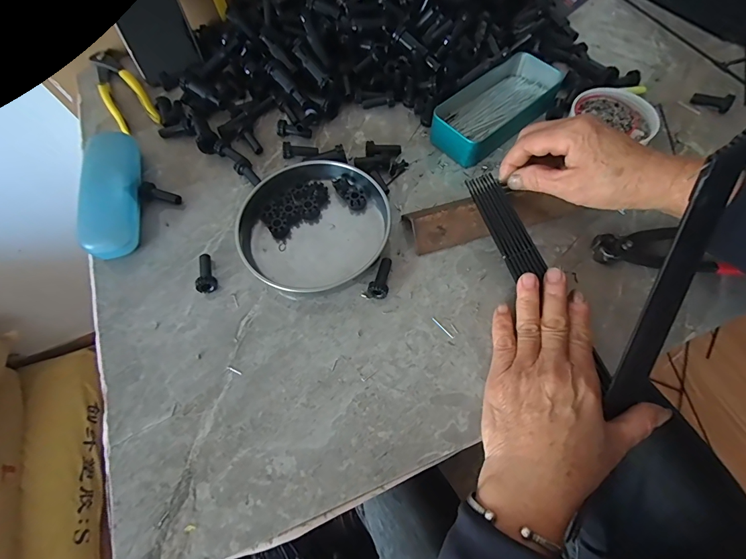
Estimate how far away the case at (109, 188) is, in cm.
38.1
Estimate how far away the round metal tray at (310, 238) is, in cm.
36.2
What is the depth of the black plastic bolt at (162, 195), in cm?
38.8
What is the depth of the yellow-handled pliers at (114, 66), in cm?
46.9
